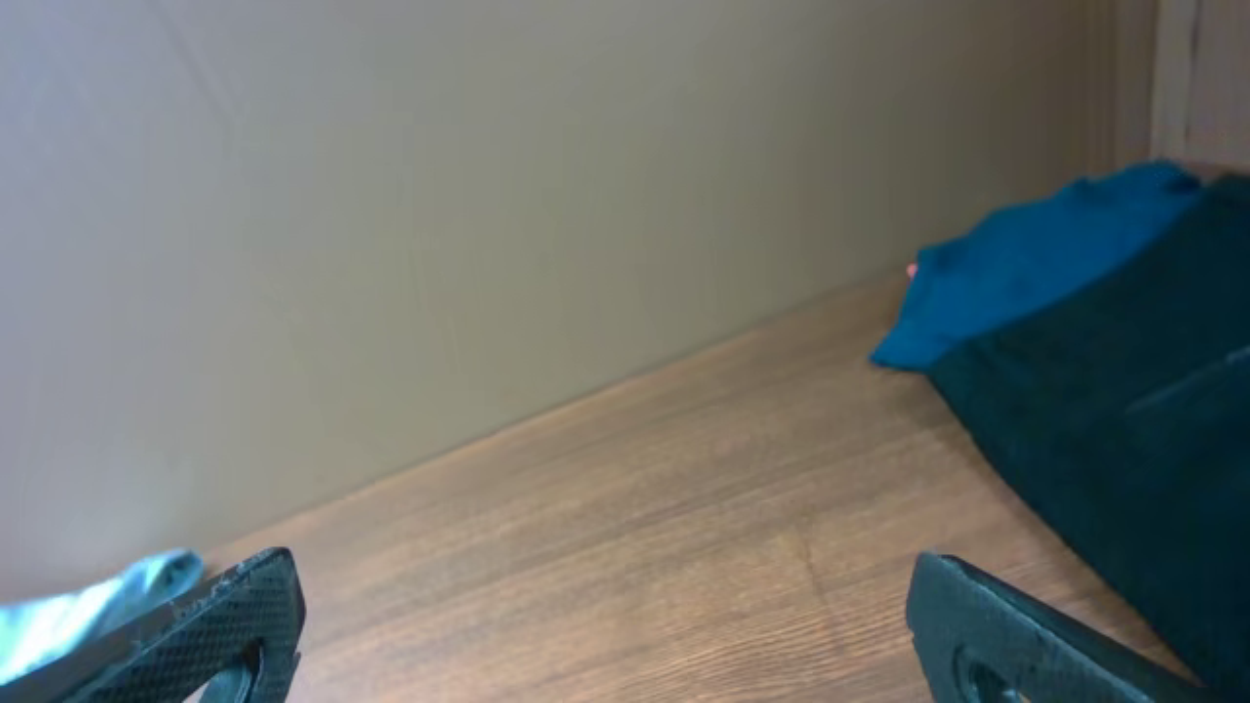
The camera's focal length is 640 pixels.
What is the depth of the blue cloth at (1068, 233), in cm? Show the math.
Physical span ≈ 24.5 cm
Opposite edges: (897, 322), (1187, 173)
Span in pixels = sqrt((1187 - 897)^2 + (322 - 173)^2) = 326 px
Distance = focal length * physical span / span in pixels = 640 * 24.5 / 326 = 48.1 cm
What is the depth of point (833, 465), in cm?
41.5
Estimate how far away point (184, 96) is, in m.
0.496
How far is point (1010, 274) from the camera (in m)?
0.451
